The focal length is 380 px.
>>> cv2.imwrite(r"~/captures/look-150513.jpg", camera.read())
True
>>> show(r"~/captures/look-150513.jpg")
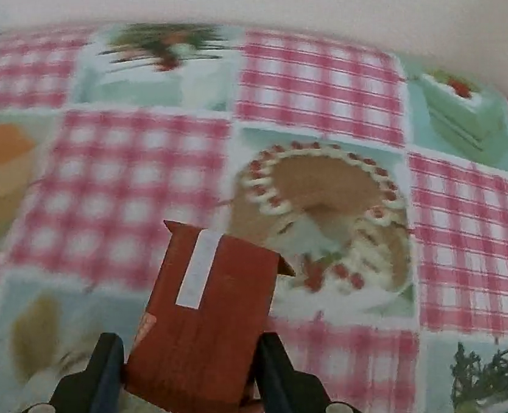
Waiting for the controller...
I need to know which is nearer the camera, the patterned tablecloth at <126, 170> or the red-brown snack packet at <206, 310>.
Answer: The red-brown snack packet
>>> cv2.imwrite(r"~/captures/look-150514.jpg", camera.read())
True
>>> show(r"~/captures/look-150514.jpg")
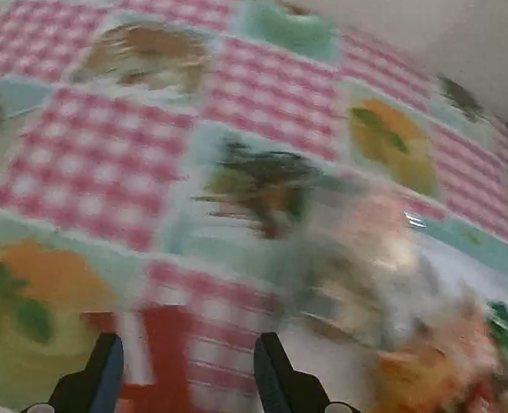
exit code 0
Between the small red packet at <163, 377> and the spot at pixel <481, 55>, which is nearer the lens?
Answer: The small red packet at <163, 377>
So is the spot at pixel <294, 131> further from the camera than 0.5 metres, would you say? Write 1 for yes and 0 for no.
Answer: 0
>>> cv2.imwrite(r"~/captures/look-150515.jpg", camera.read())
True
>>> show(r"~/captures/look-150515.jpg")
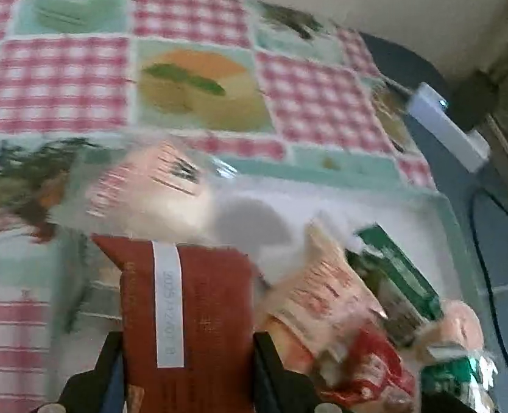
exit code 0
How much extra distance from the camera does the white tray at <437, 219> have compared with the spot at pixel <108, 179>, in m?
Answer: 0.147 metres
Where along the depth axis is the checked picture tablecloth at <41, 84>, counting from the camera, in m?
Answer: 0.262 metres
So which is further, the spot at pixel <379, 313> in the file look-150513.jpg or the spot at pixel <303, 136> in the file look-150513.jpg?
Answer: The spot at pixel <303, 136> in the file look-150513.jpg
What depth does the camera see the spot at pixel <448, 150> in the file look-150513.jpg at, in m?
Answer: 0.255 metres
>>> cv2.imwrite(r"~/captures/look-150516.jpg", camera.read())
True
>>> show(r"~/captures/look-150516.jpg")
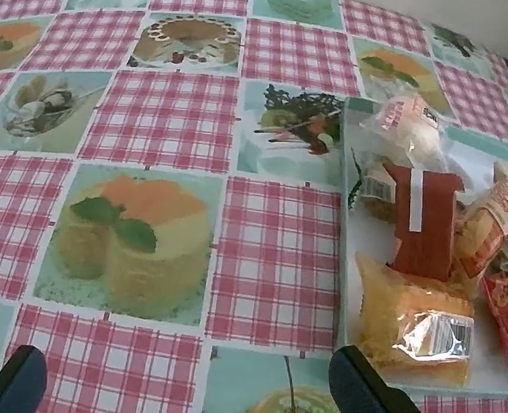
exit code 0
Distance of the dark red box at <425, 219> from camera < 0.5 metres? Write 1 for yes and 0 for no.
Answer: 1
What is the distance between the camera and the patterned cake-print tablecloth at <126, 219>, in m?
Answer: 0.252 metres
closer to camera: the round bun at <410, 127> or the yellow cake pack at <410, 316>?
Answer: The yellow cake pack
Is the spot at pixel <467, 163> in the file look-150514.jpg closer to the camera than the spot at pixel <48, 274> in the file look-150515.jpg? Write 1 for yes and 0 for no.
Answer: 0
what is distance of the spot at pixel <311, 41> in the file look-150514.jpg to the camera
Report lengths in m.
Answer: 0.383 metres
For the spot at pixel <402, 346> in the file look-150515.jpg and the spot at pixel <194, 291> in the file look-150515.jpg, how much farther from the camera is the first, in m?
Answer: 0.114 metres
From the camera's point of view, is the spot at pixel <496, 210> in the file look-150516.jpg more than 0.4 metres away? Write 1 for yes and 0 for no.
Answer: 0
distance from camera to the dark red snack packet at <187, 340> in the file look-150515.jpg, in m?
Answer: 0.097 metres
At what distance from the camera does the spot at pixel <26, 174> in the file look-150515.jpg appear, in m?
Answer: 0.217 metres
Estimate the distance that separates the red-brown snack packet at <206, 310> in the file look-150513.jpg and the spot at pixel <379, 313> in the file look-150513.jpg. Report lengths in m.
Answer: 0.120 metres
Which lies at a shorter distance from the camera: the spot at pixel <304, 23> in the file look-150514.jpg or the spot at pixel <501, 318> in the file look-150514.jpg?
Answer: The spot at pixel <501, 318> in the file look-150514.jpg
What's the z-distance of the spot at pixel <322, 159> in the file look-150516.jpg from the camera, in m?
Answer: 0.306 metres
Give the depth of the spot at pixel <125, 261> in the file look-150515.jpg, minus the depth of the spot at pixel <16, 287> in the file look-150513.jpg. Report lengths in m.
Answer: -0.080 metres
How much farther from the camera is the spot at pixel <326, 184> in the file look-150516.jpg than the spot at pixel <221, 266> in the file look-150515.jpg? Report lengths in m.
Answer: 0.184 metres
